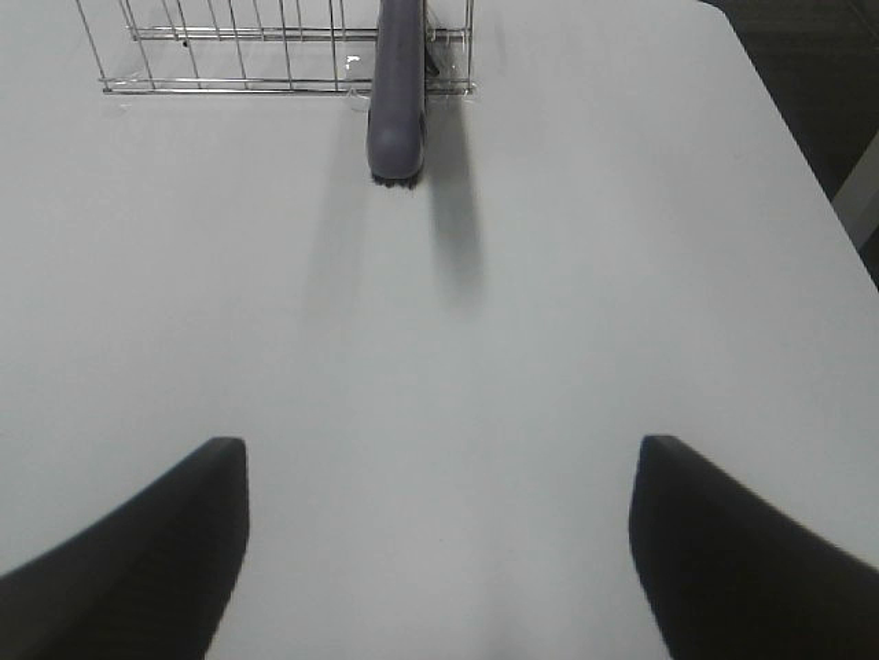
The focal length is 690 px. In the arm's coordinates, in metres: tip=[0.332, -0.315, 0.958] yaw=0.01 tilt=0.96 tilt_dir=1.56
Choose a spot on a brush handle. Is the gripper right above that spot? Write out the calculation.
Brush handle: pixel (394, 138)
Spot straight below the gripper: (415, 658)
Error right in the picture ~ -0.016 m
Error up in the picture ~ 0.247 m
Picture right, in the arm's axes = (cos(yaw), sin(yaw)) = (cos(0.01), sin(0.01)) = (1.000, 0.010)
Picture up, in the arm's axes = (-sin(yaw), cos(yaw)) = (-0.010, 1.000)
Move = error right * picture right + error up * picture up = -0.016 * (1.000, 0.010) + 0.247 * (-0.010, 1.000) = (-0.018, 0.247) m
Goal = tip + move = (0.332, -0.315) + (-0.018, 0.247) = (0.314, -0.068) m
Distance to move = sqrt((-0.018)**2 + 0.247**2) = 0.248 m
Lined up (within 0.02 m)? 0.248 >= 0.02, so no
